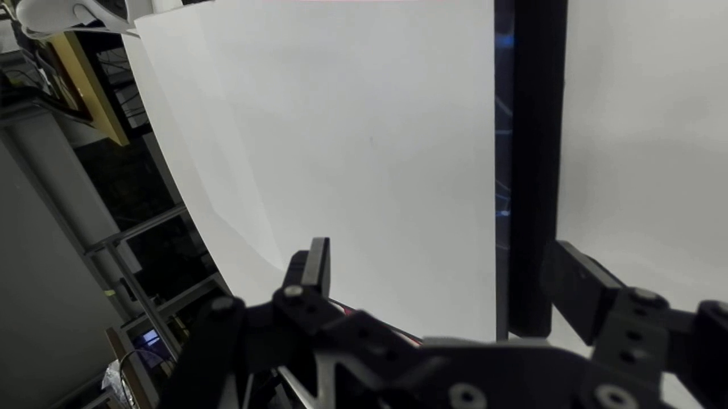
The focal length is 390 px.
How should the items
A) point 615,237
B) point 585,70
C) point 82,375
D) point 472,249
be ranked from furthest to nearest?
point 82,375
point 472,249
point 615,237
point 585,70

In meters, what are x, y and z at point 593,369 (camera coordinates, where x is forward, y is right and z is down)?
(0.076, 0.046, 0.032)

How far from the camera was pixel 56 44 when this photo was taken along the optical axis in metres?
1.226

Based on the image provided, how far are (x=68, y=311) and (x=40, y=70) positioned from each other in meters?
3.176

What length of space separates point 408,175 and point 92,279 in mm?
4756

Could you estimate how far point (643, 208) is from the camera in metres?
0.161

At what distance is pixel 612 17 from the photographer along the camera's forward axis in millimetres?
139

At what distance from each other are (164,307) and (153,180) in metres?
1.975

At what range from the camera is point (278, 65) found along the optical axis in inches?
8.94

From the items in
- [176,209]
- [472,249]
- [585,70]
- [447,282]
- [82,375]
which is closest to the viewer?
[585,70]

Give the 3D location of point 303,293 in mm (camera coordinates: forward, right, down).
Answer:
(114, -16, 26)

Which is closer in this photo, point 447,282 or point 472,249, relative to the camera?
point 472,249

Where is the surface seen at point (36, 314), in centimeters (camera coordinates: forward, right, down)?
(374.5, -308.8, 107.0)

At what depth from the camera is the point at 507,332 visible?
0.221 meters

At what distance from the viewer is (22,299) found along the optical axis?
3.651m

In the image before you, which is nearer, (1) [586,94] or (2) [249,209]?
(1) [586,94]

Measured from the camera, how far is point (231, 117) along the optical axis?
29.5 centimetres

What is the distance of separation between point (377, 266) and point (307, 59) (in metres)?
0.137

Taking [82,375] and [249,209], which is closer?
[249,209]

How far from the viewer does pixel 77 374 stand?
13.342ft

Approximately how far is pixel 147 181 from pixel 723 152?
4.763 m

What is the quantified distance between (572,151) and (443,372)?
0.134 meters

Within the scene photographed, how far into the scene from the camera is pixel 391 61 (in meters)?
0.178
